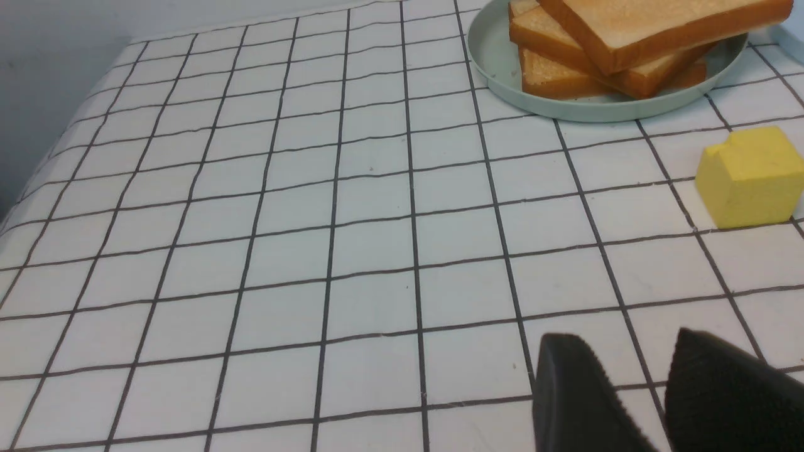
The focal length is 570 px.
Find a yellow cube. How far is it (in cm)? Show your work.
Position in the image: (750, 179)
Edges: (744, 129), (756, 225)
Apparent size = √((756 - 744)² + (225 - 129)²) = 97 px
Physical size ≈ 4.9 cm
Distance from the camera = focal length · physical size / apparent size = 570 · 4.9 / 97 = 28.8 cm
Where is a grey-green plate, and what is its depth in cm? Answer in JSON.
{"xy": [495, 56], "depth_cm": 44.8}
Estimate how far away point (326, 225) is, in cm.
34.4
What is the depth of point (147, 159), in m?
0.43
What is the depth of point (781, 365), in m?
0.24
